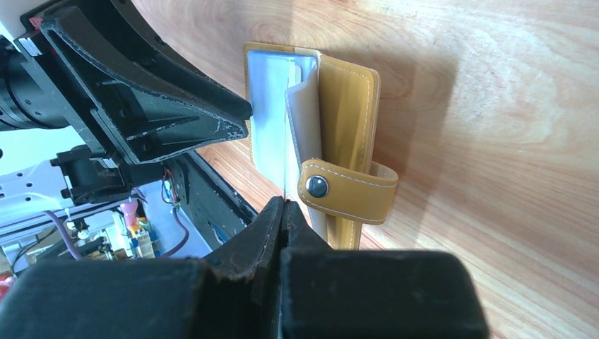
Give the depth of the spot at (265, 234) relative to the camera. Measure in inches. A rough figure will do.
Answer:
It's roughly 4 in from the lens.
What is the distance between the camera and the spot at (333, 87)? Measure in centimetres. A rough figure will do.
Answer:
I'd estimate 15 cm.
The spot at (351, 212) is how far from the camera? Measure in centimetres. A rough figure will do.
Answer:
The camera is 13 cm from the spot at (351, 212).
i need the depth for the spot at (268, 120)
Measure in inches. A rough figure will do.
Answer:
I'd estimate 9 in.
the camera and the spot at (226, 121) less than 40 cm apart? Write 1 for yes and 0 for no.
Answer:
1
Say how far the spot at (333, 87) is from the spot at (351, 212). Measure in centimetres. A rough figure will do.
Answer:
The distance is about 6 cm.
